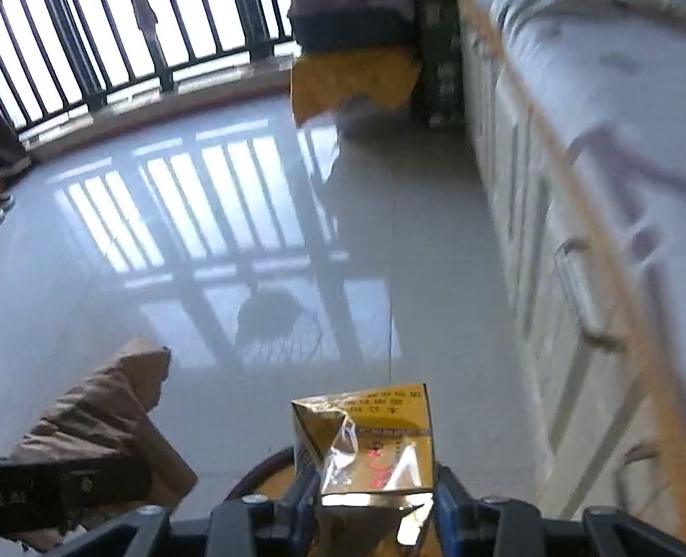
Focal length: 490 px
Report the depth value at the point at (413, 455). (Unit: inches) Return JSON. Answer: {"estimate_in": 5.0}
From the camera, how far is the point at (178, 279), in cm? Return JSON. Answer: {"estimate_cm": 110.1}
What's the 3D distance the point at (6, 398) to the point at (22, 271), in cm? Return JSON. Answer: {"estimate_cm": 54.8}
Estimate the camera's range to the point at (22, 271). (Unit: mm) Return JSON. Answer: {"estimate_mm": 1341}
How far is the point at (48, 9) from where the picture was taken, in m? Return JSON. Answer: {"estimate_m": 1.641}
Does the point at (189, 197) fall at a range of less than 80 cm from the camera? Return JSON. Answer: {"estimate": false}
